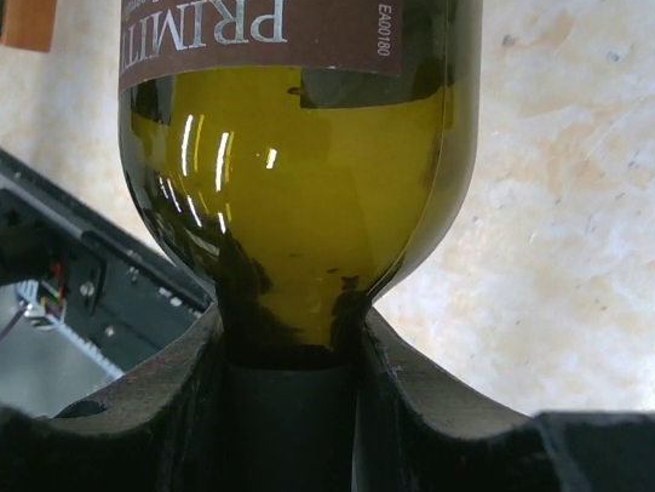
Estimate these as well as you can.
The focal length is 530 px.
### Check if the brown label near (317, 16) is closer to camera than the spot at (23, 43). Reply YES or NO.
YES

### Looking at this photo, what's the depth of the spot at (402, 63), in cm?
9.3 centimetres

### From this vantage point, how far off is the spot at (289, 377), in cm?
9.6 centimetres

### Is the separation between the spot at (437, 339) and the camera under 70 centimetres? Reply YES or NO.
YES

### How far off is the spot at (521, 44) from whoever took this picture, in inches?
12.3 inches

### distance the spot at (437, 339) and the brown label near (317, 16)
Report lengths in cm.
31.3 centimetres

